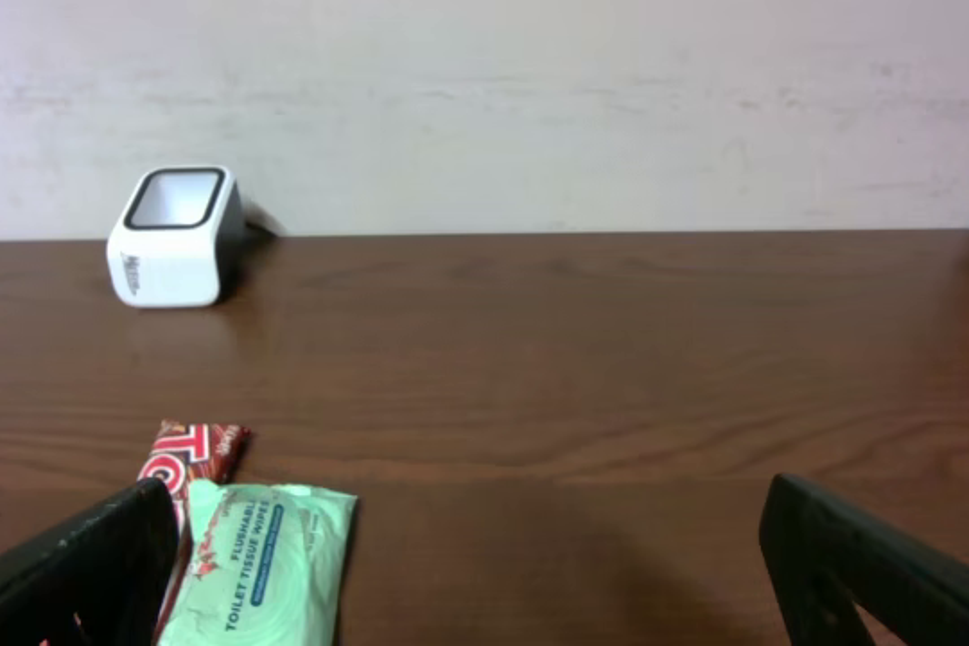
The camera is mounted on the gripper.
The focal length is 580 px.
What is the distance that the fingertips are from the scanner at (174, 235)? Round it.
44cm
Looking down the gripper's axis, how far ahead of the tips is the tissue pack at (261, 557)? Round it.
11cm
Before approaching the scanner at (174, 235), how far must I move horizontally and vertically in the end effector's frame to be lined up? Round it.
23cm to the left, 6cm down
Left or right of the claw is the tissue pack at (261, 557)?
left
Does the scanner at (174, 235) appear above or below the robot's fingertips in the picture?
above
